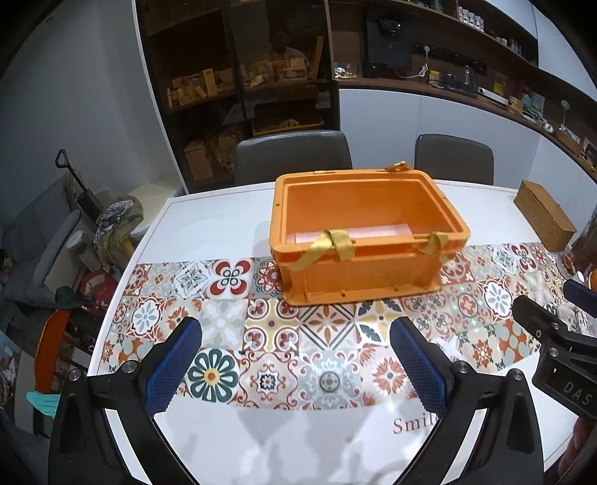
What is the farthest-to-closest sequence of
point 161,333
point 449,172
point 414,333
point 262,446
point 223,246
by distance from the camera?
point 449,172
point 223,246
point 161,333
point 262,446
point 414,333

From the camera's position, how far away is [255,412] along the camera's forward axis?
10.64 inches

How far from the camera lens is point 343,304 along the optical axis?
37.8 cm

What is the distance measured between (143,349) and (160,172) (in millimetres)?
1482

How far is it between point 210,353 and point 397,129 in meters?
1.10

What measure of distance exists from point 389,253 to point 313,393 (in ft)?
0.73

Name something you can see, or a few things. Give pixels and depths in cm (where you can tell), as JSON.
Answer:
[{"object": "woven lidded box", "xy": [545, 214]}, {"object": "orange plastic crate", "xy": [368, 274], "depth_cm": 33.2}]

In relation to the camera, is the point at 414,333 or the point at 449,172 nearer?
the point at 414,333

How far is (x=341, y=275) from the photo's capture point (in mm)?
333

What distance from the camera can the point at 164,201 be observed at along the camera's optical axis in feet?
3.89

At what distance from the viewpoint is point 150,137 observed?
118.9 centimetres

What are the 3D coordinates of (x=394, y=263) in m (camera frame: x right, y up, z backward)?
(0.143, -0.015, -0.312)

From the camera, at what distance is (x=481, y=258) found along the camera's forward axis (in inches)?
15.70

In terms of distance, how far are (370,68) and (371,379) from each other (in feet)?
4.12

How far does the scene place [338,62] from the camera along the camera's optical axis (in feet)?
2.70

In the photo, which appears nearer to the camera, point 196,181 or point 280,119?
point 280,119

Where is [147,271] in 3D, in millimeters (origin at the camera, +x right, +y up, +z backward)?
(-364, -42, -480)

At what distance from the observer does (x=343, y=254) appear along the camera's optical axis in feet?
0.90
